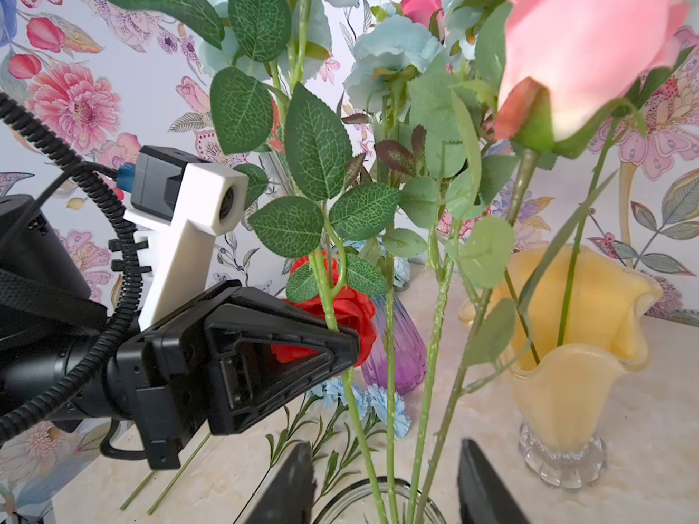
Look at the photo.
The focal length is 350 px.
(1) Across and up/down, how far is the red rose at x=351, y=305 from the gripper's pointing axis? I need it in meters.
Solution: 0.023 m left, 0.037 m down
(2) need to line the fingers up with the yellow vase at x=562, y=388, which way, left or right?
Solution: Right
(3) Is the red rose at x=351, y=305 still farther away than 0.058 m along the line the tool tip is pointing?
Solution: Yep
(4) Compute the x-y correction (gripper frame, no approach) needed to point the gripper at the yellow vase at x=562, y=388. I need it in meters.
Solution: 0.138 m right, 0.117 m down
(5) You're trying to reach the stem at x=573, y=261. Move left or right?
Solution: Right
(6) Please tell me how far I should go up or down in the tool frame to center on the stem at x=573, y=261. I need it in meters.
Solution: 0.056 m down
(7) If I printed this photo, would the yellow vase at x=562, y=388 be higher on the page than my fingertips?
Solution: Yep
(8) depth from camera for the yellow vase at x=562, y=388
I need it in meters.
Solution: Approximately 0.277 m
